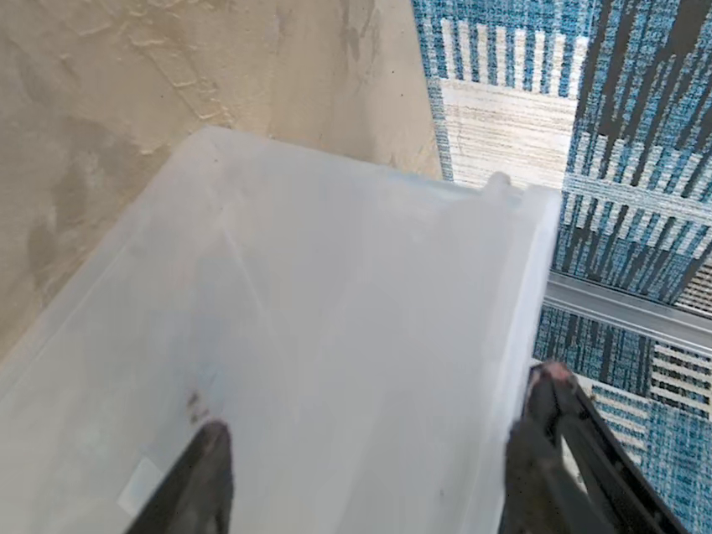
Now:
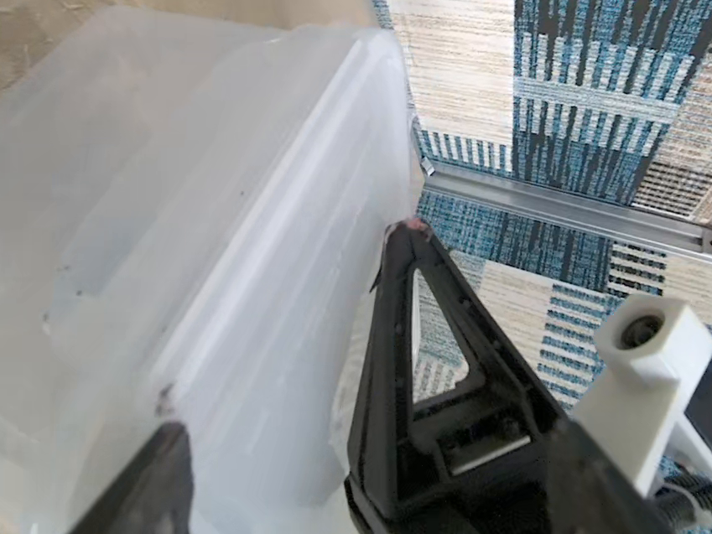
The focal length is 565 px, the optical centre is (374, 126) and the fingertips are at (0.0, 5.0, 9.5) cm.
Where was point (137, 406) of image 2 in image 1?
out of view
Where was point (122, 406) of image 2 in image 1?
out of view
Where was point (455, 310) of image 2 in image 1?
[602, 470]
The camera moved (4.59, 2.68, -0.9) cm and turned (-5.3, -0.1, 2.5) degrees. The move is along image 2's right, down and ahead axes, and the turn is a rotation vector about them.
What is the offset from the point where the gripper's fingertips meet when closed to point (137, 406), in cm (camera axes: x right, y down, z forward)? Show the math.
Match in image 1: out of view, so can't triangulate
Estimated depth: about 9.6 cm
Right of the camera: about -4.0 cm
Down from the camera: about 4.5 cm
From the fingertips = (right, down, depth) - fingertips = (-4.0, 4.5, 9.6) - (0.0, 5.0, 9.5) = (-4.0, -0.5, 0.1) cm
If I closed now, would that point be between the fingertips? maybe
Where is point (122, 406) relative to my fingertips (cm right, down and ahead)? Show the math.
Match in image 1: out of view, so can't triangulate
Estimated depth: about 9.5 cm
Right of the camera: about -4.2 cm
Down from the camera: about 4.4 cm
From the fingertips = (right, down, depth) - fingertips = (-4.2, 4.4, 9.5) - (0.0, 5.0, 9.5) = (-4.2, -0.6, 0.0) cm
If I closed now, would that point be between the fingertips? maybe
